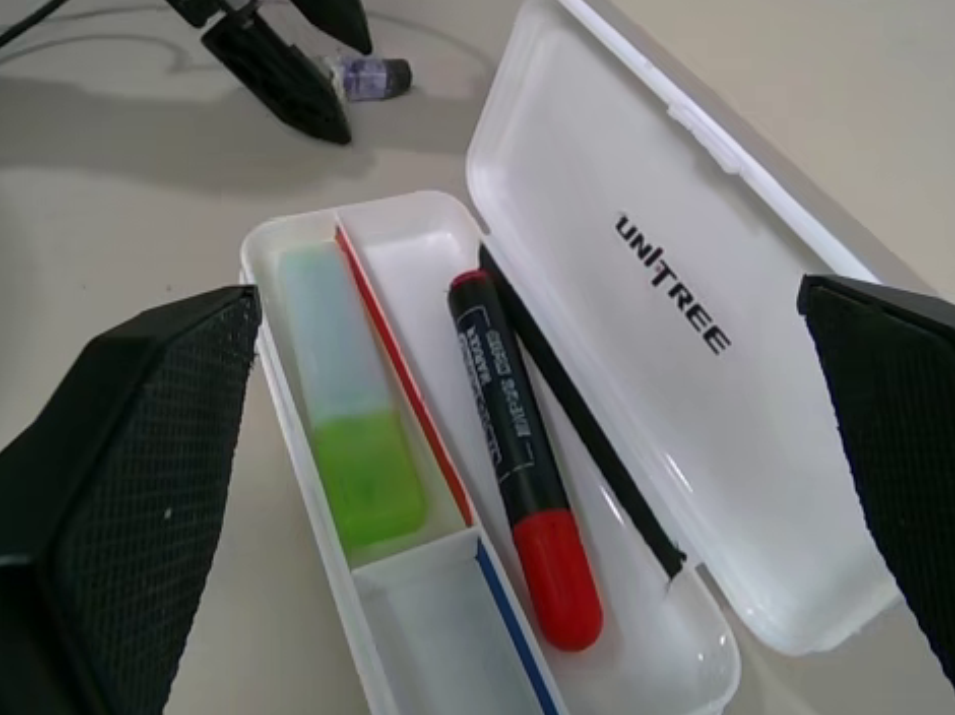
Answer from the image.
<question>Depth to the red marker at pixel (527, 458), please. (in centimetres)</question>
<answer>Roughly 23.7cm.</answer>
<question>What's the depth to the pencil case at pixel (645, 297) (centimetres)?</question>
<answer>Roughly 24.9cm.</answer>
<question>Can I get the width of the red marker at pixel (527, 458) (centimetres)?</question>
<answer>Roughly 1.7cm.</answer>
